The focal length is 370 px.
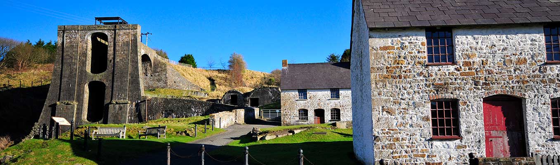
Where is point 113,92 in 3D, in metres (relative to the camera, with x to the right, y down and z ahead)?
(-16.14, 0.94, 35.97)

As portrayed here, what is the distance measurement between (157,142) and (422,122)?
43.4 ft

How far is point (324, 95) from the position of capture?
33.3 m

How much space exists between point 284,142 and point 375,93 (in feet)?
32.3

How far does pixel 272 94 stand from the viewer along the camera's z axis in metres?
45.3

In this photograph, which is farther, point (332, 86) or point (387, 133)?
point (332, 86)

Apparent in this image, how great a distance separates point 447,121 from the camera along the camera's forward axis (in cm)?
1107

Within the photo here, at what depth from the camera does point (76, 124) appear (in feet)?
115

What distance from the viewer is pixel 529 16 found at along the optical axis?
1124cm

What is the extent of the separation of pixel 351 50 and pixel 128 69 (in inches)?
1062

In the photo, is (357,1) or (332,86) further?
(332,86)

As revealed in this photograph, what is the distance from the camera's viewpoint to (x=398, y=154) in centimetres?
1095

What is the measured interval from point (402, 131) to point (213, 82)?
64.6 meters

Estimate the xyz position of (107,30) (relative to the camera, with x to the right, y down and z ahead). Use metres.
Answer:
(-17.53, -5.31, 37.75)

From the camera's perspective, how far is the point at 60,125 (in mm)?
16141

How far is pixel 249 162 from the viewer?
13648 millimetres

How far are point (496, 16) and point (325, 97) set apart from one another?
22345mm

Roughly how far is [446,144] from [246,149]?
5.84 m

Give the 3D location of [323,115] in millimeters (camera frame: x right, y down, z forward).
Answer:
(3938, 2953, 33438)

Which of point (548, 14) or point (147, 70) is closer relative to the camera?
point (548, 14)

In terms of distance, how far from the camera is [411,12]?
11.7m

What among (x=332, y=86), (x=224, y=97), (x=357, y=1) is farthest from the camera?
(x=224, y=97)

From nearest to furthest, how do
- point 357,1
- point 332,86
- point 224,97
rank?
point 357,1, point 332,86, point 224,97
